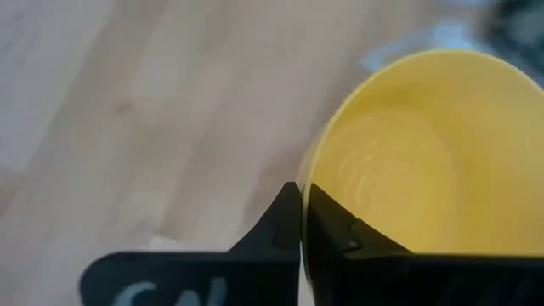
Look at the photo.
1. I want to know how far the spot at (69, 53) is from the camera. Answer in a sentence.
I'd say 0.287 metres.
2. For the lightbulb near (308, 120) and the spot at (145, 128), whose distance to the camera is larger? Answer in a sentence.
I don't see any lightbulb in this image.
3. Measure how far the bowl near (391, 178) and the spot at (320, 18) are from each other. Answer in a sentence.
It's about 0.322 metres.
